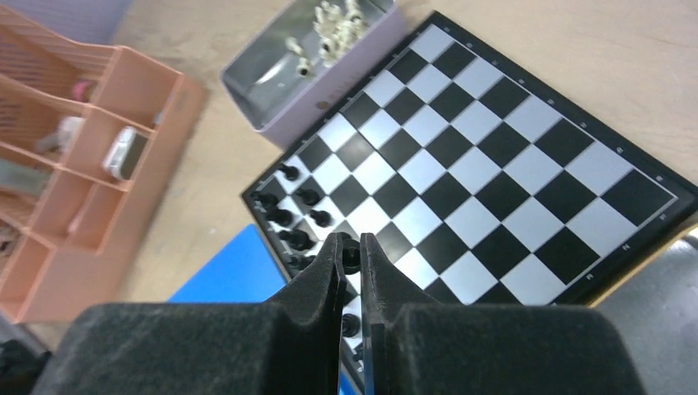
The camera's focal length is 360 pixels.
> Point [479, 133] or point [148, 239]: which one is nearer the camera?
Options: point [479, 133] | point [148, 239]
point [479, 133]
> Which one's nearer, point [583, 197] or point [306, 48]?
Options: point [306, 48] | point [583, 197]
point [583, 197]
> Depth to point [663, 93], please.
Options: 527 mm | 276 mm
276 mm
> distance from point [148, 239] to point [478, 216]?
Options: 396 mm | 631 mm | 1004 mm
396 mm
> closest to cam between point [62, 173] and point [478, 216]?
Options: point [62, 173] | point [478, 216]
point [478, 216]
